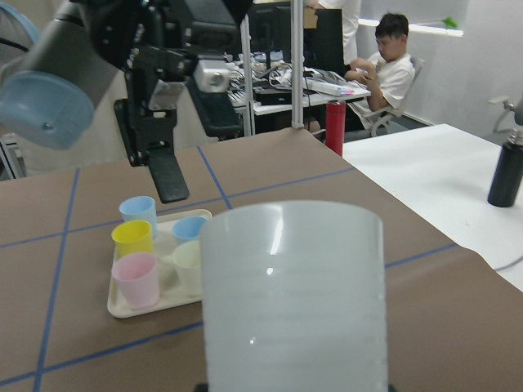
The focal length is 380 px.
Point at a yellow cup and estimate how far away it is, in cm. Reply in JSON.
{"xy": [131, 236], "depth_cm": 78.2}
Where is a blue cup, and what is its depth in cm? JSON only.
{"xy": [185, 229], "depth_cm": 77.6}
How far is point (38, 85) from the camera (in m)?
0.301
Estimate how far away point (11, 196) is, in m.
1.098
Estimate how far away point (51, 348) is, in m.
0.620
